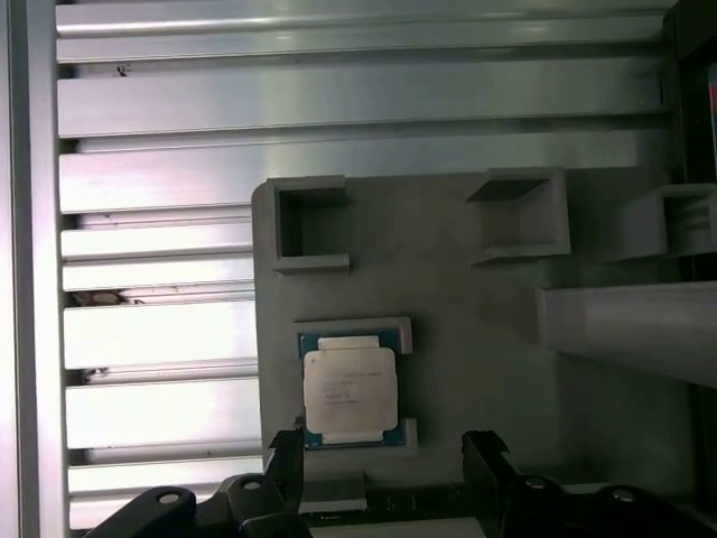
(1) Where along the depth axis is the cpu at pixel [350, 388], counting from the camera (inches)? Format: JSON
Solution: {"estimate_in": 8.1}
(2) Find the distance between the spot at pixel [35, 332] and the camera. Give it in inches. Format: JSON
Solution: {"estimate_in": 8.7}
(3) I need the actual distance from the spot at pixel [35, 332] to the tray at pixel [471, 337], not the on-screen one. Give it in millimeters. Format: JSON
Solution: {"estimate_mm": 220}
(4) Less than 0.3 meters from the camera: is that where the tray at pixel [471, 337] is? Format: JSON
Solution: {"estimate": true}
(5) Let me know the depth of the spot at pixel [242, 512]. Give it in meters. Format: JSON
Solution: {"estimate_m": 0.092}
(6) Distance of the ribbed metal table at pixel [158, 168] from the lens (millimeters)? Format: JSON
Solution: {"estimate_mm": 228}
